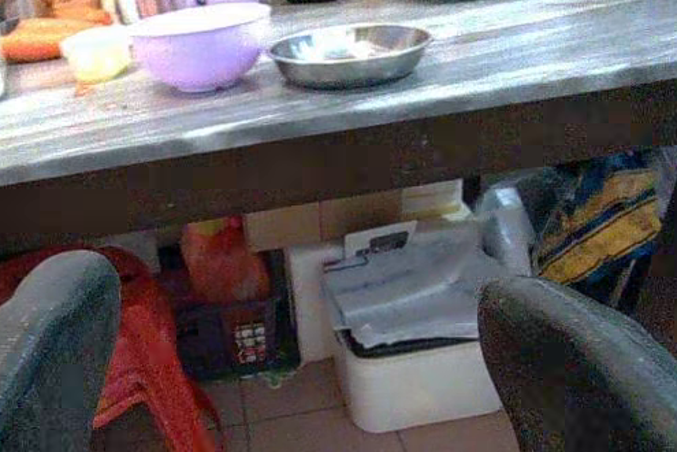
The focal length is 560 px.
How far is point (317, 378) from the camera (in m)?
1.182
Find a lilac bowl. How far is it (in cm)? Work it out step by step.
Location: (196, 49)
Edges: (135, 58), (266, 40)
Apparent size = √((266 - 135)² + (58 - 40)²) = 132 px
True size ≈ 12.4 cm
Distance = focal length · true size / apparent size = 560 · 12.4 / 132 = 52.6 cm
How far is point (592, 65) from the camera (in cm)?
47.1
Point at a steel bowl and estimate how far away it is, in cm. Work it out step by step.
Location: (345, 63)
Edges: (276, 62), (423, 49)
Apparent size = √((423 - 276)² + (62 - 49)²) = 148 px
True size ≈ 12.9 cm
Distance = focal length · true size / apparent size = 560 · 12.9 / 148 = 48.8 cm
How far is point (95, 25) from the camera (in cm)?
82.4
